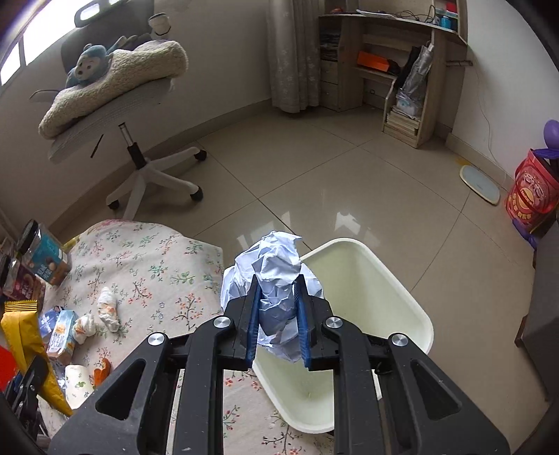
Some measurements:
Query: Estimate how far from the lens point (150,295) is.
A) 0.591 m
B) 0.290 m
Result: B
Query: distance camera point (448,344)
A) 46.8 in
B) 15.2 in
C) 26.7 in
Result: B
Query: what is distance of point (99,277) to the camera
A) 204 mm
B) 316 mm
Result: B
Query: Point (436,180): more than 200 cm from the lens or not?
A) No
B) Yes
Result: A
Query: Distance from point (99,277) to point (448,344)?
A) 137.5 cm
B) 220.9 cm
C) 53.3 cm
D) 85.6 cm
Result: D
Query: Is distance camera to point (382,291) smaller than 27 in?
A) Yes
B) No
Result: A
